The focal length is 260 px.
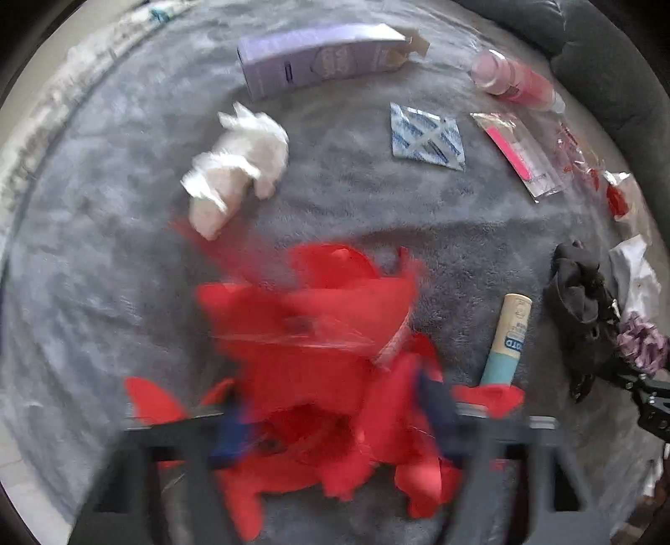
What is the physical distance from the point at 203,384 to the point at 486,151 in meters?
0.212

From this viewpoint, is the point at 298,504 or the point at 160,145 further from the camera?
the point at 160,145

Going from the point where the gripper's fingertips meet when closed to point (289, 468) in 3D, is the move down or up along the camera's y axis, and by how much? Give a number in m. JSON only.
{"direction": "down", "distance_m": 0.040}

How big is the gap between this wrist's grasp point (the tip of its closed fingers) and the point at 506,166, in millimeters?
164

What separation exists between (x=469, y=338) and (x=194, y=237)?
0.475ft

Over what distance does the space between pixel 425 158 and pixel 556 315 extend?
12.0cm

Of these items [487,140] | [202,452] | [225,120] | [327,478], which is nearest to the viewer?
[202,452]

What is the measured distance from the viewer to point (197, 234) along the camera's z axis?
0.378 ft

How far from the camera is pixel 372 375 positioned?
0.088m

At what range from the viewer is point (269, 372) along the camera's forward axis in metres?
0.088

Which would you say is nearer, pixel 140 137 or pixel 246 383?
pixel 246 383

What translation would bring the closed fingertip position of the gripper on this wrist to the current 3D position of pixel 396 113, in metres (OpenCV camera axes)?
(0.038, -0.146, 0.002)

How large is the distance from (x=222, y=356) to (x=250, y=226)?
0.062m

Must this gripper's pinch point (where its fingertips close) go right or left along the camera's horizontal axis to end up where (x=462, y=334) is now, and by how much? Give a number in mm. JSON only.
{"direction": "right", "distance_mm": 61}

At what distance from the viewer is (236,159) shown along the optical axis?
0.101 meters

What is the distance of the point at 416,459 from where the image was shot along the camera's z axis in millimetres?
76

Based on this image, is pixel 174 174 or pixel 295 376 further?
pixel 174 174

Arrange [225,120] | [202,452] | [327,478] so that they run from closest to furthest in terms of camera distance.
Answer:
1. [202,452]
2. [327,478]
3. [225,120]

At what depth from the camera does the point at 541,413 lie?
0.105m

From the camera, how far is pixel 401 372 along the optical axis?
0.300 feet

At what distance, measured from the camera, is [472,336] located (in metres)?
0.112

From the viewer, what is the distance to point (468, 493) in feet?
0.132

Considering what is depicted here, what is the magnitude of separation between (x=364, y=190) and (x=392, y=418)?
103 mm

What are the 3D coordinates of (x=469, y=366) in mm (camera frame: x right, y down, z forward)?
(64, 37, 110)

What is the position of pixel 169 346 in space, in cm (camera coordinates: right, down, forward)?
(-8.1, 2.7, 10.5)

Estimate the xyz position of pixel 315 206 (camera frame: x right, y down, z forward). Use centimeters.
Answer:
(-1.0, -4.0, 11.9)

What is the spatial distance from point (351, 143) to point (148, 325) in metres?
0.146
